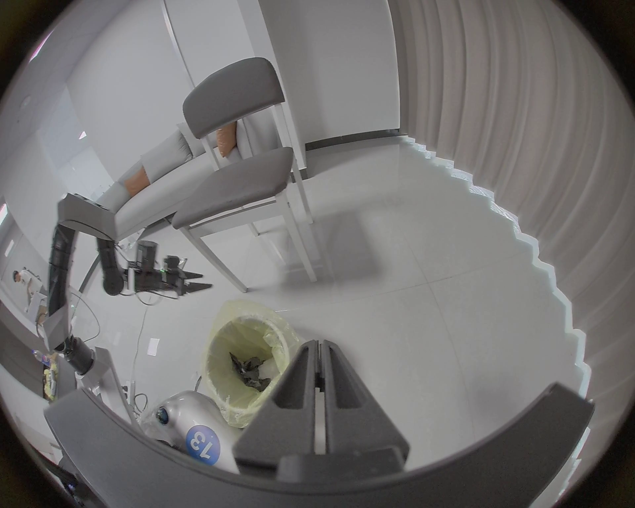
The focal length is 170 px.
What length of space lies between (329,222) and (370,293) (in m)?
0.45

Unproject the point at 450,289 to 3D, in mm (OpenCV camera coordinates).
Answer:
(503, 133, 541)

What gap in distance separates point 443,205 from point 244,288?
1132 millimetres

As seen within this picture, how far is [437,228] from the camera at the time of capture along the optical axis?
2.392 feet

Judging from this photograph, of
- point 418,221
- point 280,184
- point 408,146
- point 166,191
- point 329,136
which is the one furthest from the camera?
point 329,136

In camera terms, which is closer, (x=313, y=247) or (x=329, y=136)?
(x=313, y=247)

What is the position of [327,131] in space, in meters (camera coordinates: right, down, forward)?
(0.111, -1.319, 1.600)

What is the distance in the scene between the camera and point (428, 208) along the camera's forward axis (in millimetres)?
828

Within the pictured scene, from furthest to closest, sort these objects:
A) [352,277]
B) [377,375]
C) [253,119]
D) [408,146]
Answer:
[408,146] > [253,119] > [352,277] > [377,375]

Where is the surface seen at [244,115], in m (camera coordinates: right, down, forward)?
(-0.269, -0.515, 0.501)

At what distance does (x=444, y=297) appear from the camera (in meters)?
0.53

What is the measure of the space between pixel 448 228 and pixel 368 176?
0.67 m

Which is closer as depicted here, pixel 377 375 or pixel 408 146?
pixel 377 375

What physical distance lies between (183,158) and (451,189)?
238.1 cm

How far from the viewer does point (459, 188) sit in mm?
886

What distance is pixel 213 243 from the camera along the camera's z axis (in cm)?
104.9

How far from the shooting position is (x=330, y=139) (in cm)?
167.4

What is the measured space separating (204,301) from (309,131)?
5.983ft

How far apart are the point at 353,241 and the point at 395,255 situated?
0.654ft

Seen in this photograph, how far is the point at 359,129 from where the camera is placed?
1.58 meters

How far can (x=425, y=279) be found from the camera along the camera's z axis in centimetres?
59.5

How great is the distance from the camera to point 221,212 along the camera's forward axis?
396 millimetres
